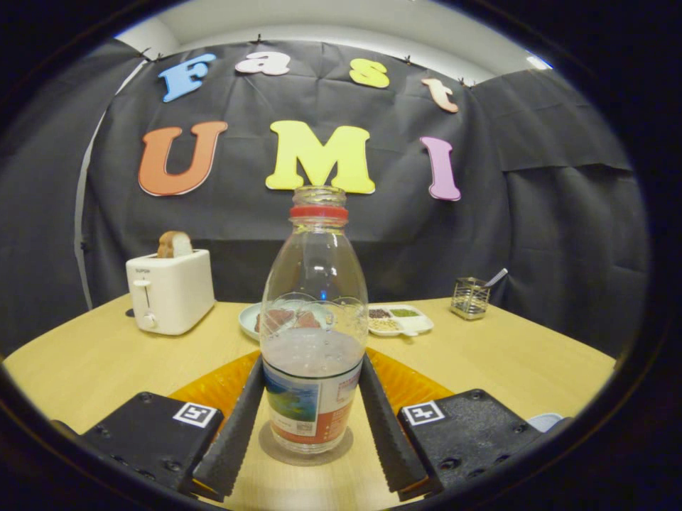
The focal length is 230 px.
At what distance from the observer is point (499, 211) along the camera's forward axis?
900mm

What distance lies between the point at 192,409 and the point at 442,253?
0.875m

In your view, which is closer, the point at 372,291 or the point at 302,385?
the point at 302,385

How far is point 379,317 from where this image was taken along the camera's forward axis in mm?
499

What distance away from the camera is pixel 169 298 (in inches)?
11.90

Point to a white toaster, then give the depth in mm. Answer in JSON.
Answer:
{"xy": [170, 291], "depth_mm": 304}

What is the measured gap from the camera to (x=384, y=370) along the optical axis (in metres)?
0.111

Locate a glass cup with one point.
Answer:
[314,313]

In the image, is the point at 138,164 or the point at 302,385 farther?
the point at 138,164

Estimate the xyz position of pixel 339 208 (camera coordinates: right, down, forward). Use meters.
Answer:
(0.000, -0.027, 0.115)

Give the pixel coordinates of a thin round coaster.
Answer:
(305, 452)

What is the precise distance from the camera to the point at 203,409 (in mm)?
56

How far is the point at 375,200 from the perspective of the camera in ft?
2.346

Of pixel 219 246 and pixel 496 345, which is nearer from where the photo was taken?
pixel 496 345

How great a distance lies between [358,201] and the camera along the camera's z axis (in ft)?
2.290

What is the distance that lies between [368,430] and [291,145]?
2.568 feet

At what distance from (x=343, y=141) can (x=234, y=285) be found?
62.4cm

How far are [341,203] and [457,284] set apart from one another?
1.964 ft

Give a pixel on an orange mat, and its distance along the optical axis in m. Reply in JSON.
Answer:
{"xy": [211, 389], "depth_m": 0.079}

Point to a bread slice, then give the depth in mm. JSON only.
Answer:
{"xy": [174, 244], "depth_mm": 367}

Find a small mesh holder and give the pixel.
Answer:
(469, 297)

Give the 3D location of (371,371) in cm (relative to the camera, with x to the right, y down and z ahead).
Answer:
(1.9, 7.1, 11.0)
